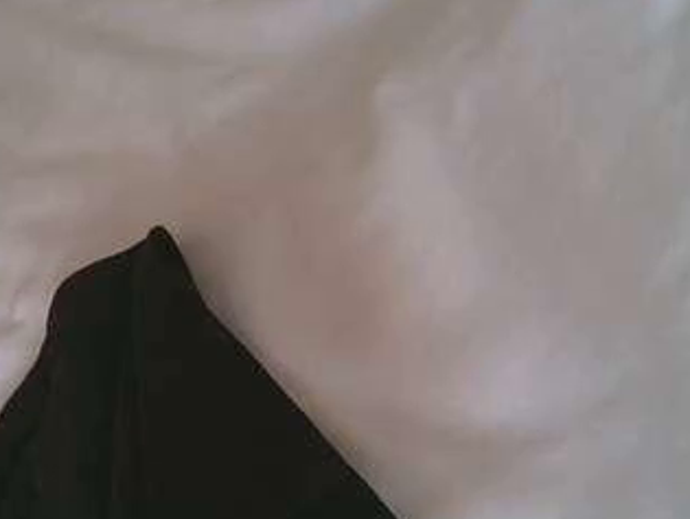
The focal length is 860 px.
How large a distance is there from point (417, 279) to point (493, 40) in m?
0.085

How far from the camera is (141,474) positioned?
0.988 feet

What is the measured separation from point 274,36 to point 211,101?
42mm

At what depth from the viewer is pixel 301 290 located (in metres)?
0.301

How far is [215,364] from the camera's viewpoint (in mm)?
306

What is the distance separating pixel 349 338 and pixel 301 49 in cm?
16.2

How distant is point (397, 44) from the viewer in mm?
337

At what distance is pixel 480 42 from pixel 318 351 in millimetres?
115

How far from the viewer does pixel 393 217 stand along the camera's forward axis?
287 mm

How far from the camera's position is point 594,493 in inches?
8.37

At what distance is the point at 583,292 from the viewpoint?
0.772ft

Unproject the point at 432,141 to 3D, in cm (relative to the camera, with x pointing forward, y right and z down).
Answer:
(29.2, 2.8, -3.8)

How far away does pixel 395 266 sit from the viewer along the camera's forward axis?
27.8 centimetres

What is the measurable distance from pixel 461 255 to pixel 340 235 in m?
0.052

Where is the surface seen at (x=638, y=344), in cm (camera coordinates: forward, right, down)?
(22.1, 7.2, 2.2)

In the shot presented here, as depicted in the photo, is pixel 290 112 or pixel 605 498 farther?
pixel 290 112

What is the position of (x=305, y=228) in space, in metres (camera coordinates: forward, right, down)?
(0.316, -0.015, -0.011)

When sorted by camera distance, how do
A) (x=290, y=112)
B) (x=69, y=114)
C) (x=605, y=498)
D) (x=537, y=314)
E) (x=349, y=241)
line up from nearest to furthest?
(x=605, y=498), (x=537, y=314), (x=349, y=241), (x=290, y=112), (x=69, y=114)

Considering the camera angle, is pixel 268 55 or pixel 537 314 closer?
pixel 537 314

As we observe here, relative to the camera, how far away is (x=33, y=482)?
35.6 centimetres

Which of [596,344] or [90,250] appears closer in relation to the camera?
[596,344]

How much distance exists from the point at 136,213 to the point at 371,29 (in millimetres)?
141

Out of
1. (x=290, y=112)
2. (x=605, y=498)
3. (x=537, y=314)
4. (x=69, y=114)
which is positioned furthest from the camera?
(x=69, y=114)
